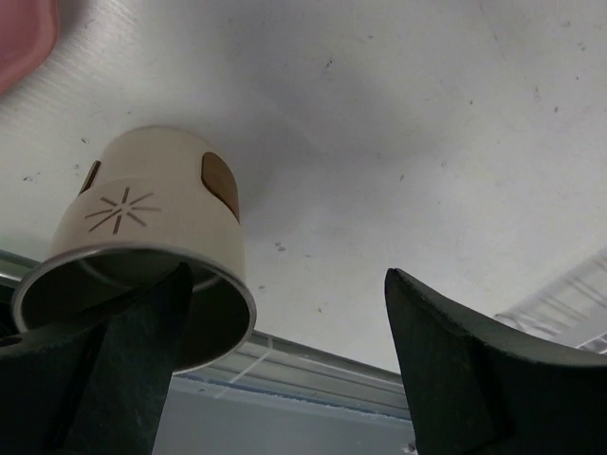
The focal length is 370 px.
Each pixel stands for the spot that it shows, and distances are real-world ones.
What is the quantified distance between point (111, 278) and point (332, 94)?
0.431 ft

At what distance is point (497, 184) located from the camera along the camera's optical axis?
0.739ft

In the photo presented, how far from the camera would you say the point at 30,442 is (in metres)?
0.066

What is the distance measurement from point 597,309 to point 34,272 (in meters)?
0.458

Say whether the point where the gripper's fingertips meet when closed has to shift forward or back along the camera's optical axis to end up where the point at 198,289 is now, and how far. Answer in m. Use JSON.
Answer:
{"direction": "forward", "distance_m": 0.030}

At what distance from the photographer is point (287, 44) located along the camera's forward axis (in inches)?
5.96

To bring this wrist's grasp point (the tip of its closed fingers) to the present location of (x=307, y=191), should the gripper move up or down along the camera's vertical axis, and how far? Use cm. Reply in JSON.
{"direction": "up", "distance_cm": 3.9}

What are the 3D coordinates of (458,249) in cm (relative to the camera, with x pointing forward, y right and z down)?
(26.3, 11.1, 1.4)

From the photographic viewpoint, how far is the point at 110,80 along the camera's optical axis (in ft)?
0.492

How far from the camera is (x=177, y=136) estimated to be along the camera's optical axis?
16.3 cm

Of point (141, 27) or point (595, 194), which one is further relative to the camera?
point (595, 194)

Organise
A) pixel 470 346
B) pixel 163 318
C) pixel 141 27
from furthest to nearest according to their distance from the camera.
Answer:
pixel 141 27
pixel 163 318
pixel 470 346

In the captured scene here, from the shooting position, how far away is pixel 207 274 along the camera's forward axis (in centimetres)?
17.8

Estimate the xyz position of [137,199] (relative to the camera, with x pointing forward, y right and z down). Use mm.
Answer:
(121, -54, -10)

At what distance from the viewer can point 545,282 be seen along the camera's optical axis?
12.35 inches

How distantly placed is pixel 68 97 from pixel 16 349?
0.121 meters

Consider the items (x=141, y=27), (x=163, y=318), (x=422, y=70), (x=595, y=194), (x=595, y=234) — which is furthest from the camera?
(x=595, y=234)

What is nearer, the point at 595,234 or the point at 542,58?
the point at 542,58

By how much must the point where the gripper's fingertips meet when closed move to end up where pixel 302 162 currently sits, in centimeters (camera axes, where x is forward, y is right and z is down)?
(4.2, 0.6, -5.2)

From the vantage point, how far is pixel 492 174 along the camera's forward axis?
0.719 ft

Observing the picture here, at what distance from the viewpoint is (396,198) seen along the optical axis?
0.721ft

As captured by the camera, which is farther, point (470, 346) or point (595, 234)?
point (595, 234)

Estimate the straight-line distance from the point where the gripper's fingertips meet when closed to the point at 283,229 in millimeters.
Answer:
75

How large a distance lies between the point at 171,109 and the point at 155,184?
5.0cm

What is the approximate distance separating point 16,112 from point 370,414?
1.491 ft

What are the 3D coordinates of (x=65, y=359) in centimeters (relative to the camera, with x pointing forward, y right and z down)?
(7.1, -4.6, 2.5)

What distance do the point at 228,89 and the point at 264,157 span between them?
0.126ft
